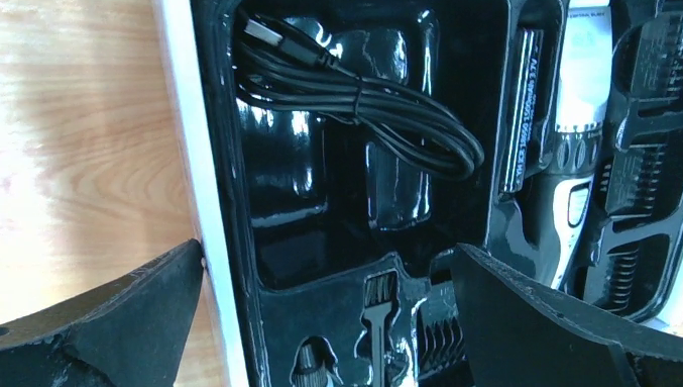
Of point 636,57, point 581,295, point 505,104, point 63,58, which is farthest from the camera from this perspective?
point 581,295

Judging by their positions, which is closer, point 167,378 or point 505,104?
point 167,378

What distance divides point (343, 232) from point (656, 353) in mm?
113

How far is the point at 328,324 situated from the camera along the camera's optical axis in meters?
0.159

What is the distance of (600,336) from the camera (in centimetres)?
7.5

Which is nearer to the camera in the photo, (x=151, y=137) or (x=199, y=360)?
(x=151, y=137)

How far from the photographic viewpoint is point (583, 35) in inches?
7.21

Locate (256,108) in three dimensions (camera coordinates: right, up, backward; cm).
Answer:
(-2.8, 2.8, -14.4)

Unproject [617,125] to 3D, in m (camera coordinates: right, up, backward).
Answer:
(0.128, 0.031, -0.204)

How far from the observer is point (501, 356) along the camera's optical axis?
10.7 cm

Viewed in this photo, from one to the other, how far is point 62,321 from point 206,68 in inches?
2.71

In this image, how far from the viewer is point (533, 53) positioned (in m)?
0.164

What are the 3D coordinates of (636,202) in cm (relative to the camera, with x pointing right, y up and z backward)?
(15.3, -0.5, -22.8)

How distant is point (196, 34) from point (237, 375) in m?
0.108

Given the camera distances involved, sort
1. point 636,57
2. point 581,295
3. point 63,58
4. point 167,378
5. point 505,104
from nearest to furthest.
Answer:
1. point 167,378
2. point 63,58
3. point 505,104
4. point 636,57
5. point 581,295

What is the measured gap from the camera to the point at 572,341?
0.253ft

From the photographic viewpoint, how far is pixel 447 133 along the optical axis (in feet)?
0.526

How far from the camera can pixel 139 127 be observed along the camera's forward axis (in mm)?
161

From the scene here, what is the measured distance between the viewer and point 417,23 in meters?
0.153

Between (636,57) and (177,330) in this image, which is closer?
(177,330)

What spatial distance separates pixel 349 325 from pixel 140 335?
0.277 feet

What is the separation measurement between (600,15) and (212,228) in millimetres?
178

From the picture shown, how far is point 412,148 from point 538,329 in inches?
3.44
